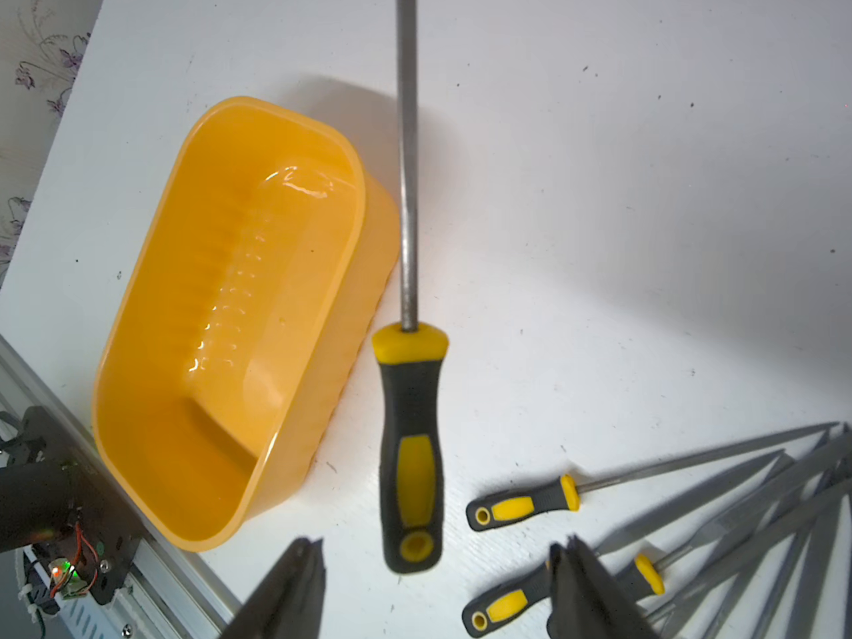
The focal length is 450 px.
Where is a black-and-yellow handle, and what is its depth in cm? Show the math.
Location: (502, 508)
Edges: (466, 515), (577, 491)
Span in the image = √((577 - 466)² + (515 - 491)²) = 114 px
True span ≈ 6.0 cm
Depth = focal length · true span / span in the image = 450 · 6.0 / 114 = 23.7 cm
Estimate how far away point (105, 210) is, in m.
0.447
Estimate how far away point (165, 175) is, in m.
0.415
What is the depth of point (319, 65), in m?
0.350
